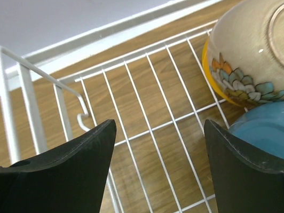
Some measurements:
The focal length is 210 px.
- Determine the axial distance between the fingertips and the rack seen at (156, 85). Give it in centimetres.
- 11.4 centimetres
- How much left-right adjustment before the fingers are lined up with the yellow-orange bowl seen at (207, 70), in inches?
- 1.9 inches right
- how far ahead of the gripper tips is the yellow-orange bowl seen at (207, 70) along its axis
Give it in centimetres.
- 8.4 centimetres
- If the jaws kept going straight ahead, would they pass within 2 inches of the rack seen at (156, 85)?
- no
